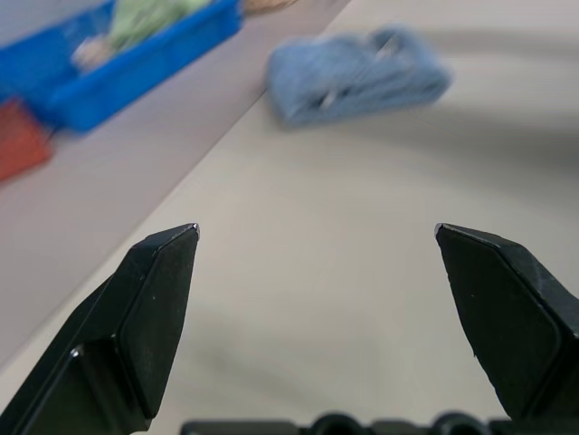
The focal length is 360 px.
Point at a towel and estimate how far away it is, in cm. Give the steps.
Pixel: (357, 76)
Edge pixels: (267, 89), (436, 58)
Apparent size = sqrt((436 - 267)^2 + (89 - 58)^2) = 172 px
Real size: about 18.3 cm
Distance from the camera = focal length * real size / apparent size = 360 * 18.3 / 172 = 38.3 cm
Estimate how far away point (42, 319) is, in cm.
24.2
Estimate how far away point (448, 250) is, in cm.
9.8
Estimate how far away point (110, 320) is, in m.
0.06
